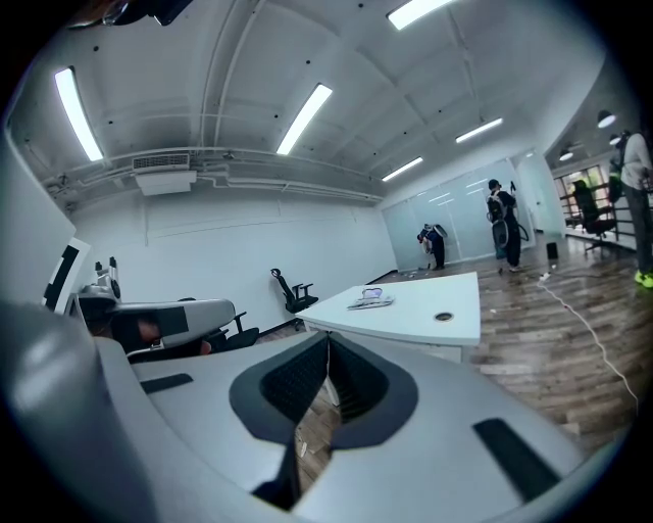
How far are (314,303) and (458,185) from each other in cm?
486.7

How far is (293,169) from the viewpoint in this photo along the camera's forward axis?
11.071ft

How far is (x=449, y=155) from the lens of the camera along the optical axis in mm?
3201

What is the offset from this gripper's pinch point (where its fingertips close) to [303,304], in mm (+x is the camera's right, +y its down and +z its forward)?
(-429, 742, 2474)

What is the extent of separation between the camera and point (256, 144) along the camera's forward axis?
8.178 ft

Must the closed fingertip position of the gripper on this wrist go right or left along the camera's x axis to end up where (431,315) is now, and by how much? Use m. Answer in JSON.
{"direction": "right", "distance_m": 0.344}

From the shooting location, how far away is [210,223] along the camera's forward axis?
7.769 ft

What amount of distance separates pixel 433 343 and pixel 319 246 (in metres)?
3.377

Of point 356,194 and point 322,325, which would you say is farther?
point 356,194

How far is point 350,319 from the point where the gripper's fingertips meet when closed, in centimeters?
56.2

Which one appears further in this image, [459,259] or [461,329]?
[459,259]

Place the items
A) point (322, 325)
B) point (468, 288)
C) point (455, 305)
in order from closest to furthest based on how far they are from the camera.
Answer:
1. point (455, 305)
2. point (468, 288)
3. point (322, 325)

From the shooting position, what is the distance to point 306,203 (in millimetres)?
3682

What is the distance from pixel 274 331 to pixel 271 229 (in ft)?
6.630

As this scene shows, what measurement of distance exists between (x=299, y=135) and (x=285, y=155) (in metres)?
0.557

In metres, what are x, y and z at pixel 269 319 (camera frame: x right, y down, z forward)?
(-1.095, 1.122, 2.655)

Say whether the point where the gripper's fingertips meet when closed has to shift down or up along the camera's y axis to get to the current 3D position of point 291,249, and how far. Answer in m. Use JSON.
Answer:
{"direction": "up", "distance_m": 0.248}

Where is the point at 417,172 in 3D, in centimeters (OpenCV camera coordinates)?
(277.2, -270.4, 403.4)

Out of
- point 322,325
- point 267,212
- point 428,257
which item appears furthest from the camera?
point 428,257

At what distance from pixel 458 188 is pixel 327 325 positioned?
495.0 cm

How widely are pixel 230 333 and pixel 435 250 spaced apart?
5.153 m

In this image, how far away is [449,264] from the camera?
3.837 m

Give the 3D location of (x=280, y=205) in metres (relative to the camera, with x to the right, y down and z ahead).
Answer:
(-1.089, -1.189, 3.260)

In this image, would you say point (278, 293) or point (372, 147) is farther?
point (372, 147)

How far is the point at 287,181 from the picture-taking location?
2.746 meters

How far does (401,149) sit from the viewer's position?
3.398m

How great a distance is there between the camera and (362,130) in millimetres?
2907
